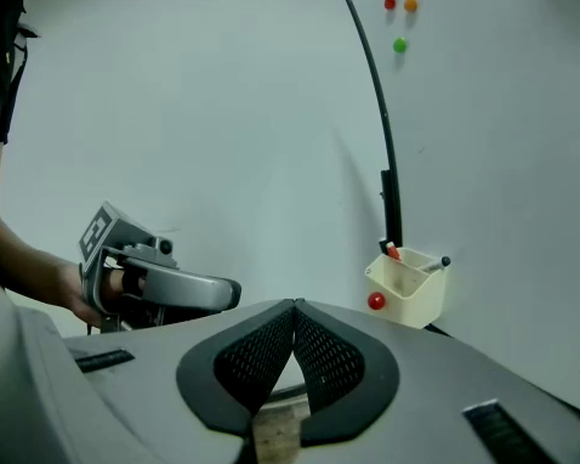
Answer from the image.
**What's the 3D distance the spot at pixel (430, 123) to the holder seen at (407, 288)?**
around 27.1 centimetres

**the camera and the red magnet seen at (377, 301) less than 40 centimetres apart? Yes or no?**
yes

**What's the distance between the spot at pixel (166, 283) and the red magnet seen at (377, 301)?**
around 28.8 centimetres

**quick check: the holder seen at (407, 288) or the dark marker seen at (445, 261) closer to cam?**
the dark marker

